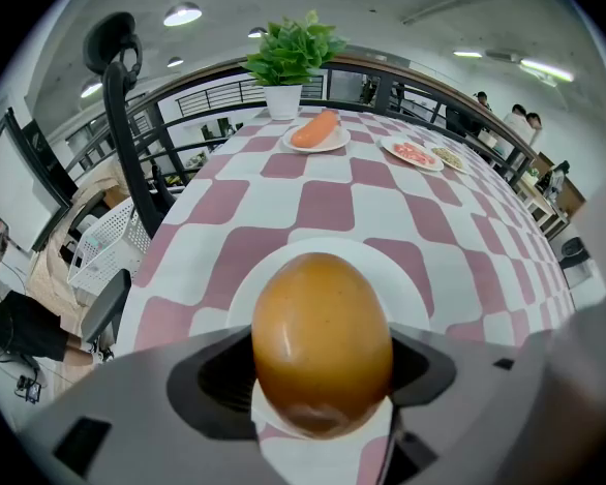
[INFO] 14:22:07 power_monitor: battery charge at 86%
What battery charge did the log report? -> The log reported a battery charge of 86%.
does point (289,139) exceed 50 centimeters in distance from the camera
Reply YES or NO. -> NO
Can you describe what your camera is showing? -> My gripper is holding a smooth brown egg-shaped item above a white plate on a pink and white checked tablecloth, with more plates of food, a potted plant and some people further back in the room.
Q: distance between the smooth brown egg-shaped food at (322,333) and the white plate at (404,288)? In cm, please. -> 9.2 centimeters
Between point (191,244) and point (391,178), what's the distance? In cm, please. -> 29.6 centimeters
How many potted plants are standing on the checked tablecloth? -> There is one potted plant on the tablecloth.
